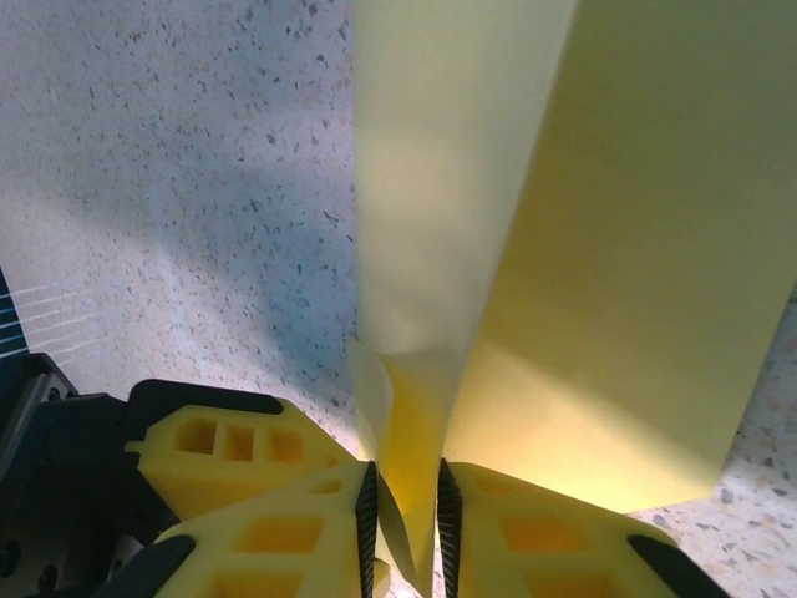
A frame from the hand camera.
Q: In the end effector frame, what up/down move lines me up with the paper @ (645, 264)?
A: Up by 4.1 centimetres.
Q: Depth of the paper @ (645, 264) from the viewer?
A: 8.5 centimetres.
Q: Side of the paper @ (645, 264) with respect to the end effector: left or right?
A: Right.
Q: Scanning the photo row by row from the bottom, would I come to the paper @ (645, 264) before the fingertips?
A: No.
